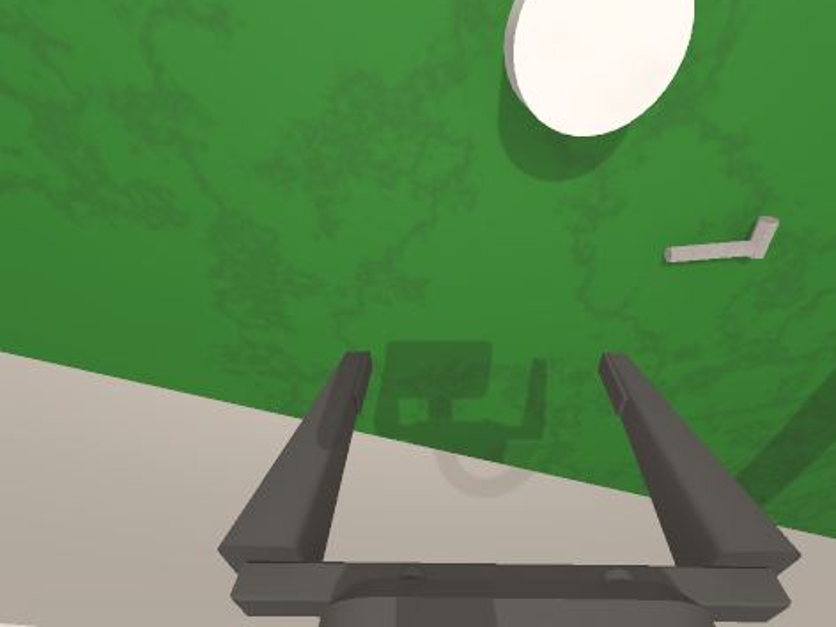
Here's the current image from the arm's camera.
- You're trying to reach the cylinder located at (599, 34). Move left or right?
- right
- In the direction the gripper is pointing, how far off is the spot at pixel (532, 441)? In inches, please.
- about 2.9 in
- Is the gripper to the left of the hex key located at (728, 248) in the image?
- yes
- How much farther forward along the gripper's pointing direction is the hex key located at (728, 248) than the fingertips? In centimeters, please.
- about 6.6 cm
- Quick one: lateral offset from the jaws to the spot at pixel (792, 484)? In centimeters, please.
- right: 27.8 cm
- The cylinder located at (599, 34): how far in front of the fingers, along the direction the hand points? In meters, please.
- about 0.044 m
